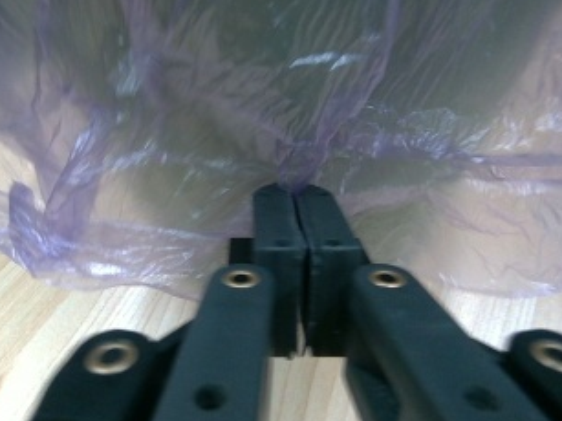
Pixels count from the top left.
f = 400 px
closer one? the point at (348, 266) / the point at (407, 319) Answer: The point at (407, 319)
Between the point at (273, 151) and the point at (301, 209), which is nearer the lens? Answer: The point at (301, 209)
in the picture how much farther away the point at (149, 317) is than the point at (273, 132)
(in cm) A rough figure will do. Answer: About 8cm
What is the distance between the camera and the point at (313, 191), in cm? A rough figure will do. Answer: About 13cm
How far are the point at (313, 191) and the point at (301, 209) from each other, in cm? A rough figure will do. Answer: About 2cm
